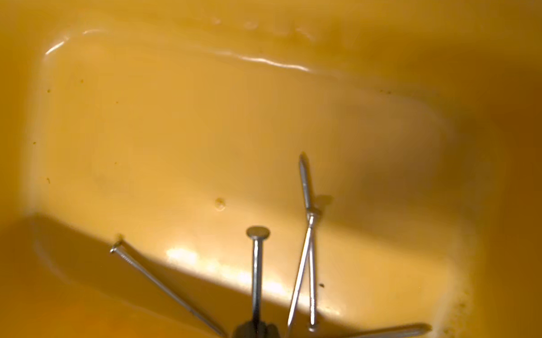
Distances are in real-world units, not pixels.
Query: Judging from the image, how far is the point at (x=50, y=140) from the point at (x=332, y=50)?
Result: 14.8 centimetres.
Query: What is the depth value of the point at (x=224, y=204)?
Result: 14.7 centimetres.
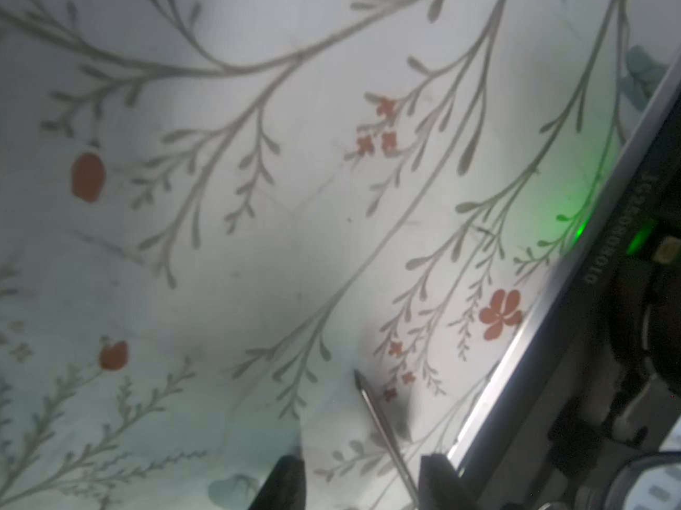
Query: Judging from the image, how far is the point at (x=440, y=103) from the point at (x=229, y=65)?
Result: 4.5 centimetres.
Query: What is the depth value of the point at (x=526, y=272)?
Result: 9.8 centimetres.
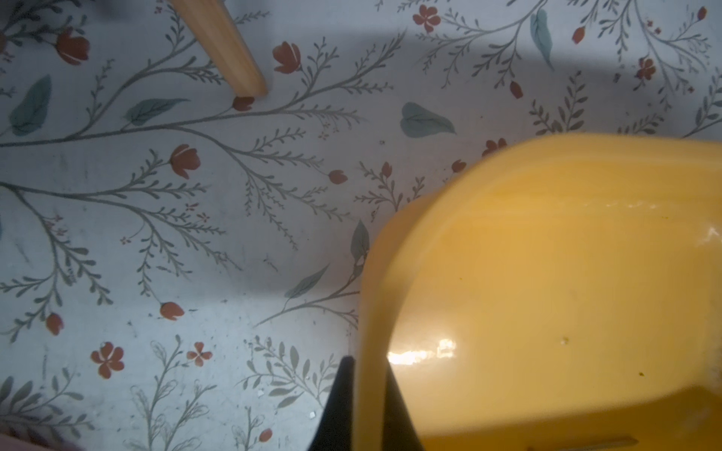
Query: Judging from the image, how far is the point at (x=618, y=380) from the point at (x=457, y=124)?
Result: 16.3 centimetres.
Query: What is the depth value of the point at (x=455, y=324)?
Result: 12.9 centimetres.
